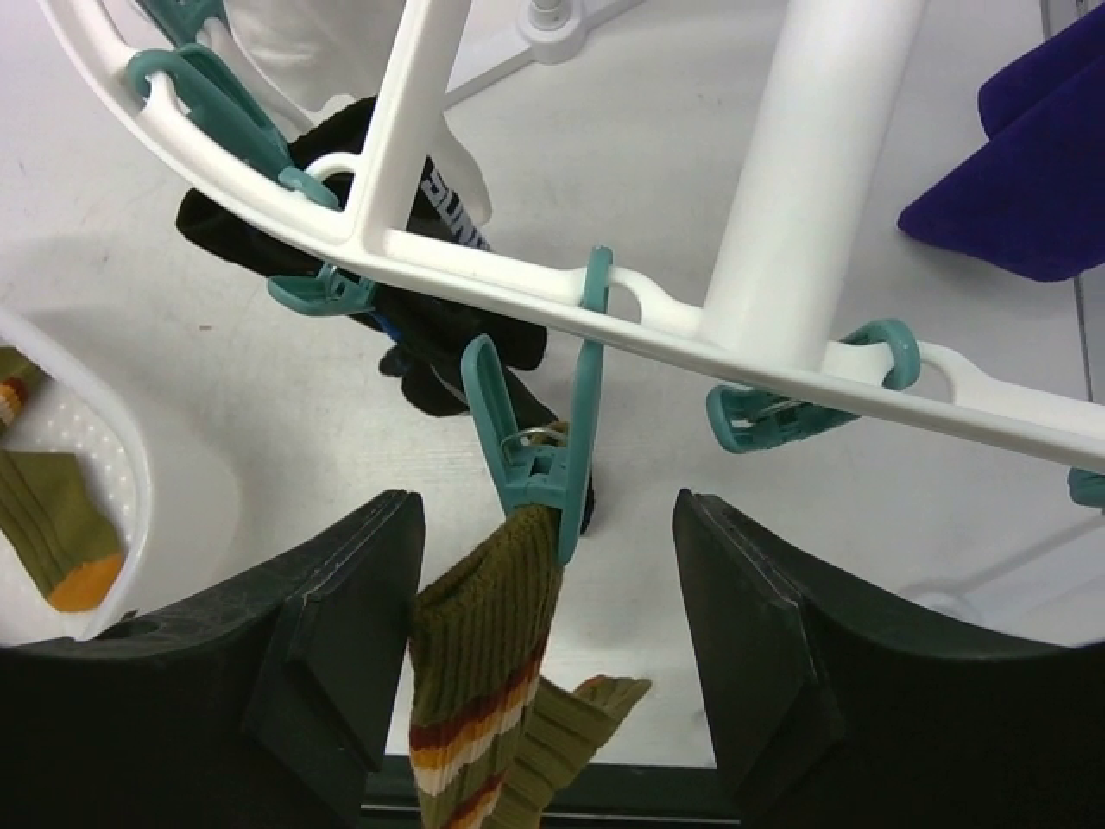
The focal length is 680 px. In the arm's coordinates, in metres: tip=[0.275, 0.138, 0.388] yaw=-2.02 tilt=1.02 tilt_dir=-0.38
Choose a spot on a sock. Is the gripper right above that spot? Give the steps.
Sock: at (570, 726)
Spot straight below the gripper: (601, 507)
Error right in the image ~ -0.003 m
Error up in the image ~ -0.082 m
Image right, in the arm's axes = (cos(yaw), sin(yaw)) = (cos(-2.02), sin(-2.02)) = (-0.434, -0.901)
Image up, in the arm's axes = (-sin(yaw), cos(yaw)) = (0.901, -0.434)
Move = error right * image right + error up * image up = -0.003 * (-0.434, -0.901) + (-0.082) * (0.901, -0.434) = (-0.073, 0.038) m
Target = tip + move = (0.275, 0.138) + (-0.073, 0.038) = (0.202, 0.176) m
Length of the move = sqrt((-0.073)**2 + 0.038**2) = 0.082 m
Lined up (within 0.02 m)? 0.082 >= 0.02, so no
